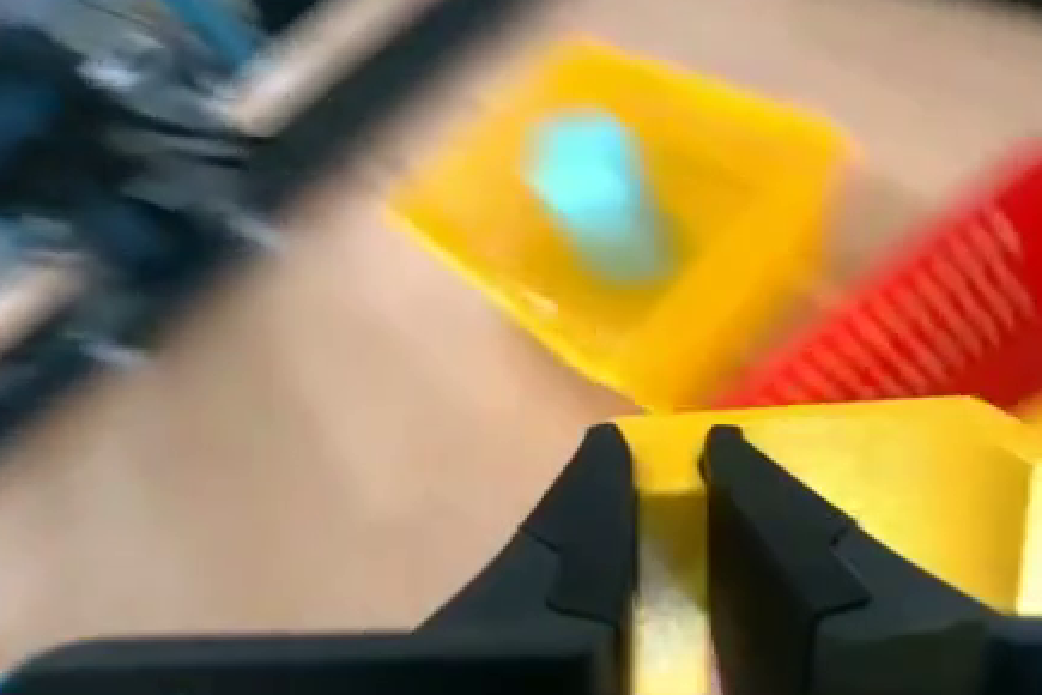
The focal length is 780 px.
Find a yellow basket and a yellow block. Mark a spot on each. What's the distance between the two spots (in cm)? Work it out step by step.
Yellow basket: pixel (748, 156), depth ≈ 28.3 cm
Yellow block: pixel (935, 468), depth ≈ 9.1 cm
Gap in the image plane ≈ 8.2 cm
Depth gap = 28.3 − 9.1 = 19.2 cm
Distance = √(gap in the image plane² + depth gap²) = √(8.2² + 19.2²) = 20.9 cm
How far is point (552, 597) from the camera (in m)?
0.061
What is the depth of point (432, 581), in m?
0.277
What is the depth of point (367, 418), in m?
0.337
